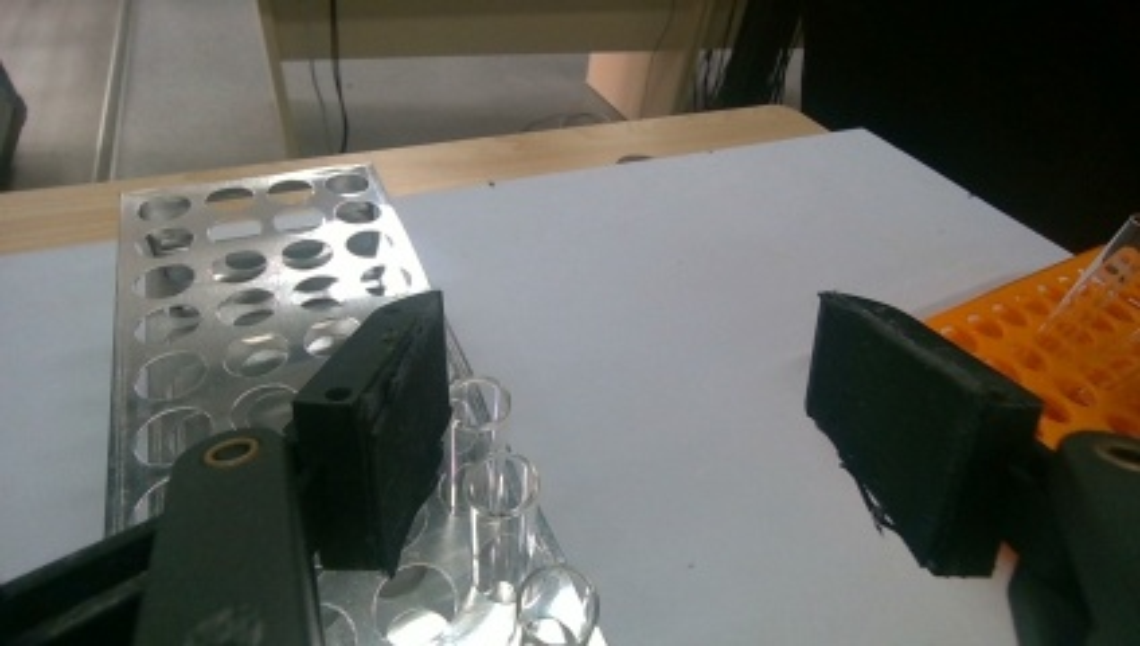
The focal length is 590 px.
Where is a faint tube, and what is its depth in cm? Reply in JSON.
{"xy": [555, 604], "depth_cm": 14.0}
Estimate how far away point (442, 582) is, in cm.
14.1
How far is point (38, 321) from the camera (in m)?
0.273
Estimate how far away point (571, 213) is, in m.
0.399
